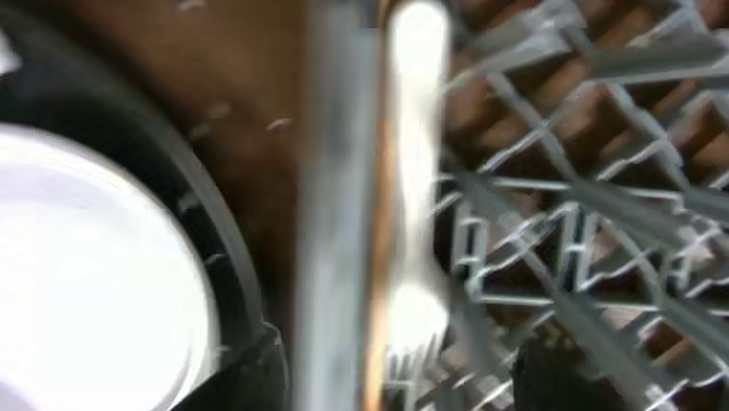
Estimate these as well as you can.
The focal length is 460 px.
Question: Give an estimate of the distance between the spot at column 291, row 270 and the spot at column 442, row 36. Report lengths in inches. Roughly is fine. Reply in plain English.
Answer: Just about 5 inches.

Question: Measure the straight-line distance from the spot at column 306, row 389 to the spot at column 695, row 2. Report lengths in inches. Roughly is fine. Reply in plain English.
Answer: roughly 8 inches

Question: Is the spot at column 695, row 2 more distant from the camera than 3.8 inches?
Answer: yes

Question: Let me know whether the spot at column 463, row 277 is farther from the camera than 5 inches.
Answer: yes

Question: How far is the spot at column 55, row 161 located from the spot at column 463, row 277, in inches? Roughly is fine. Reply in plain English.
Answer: I get 8 inches.

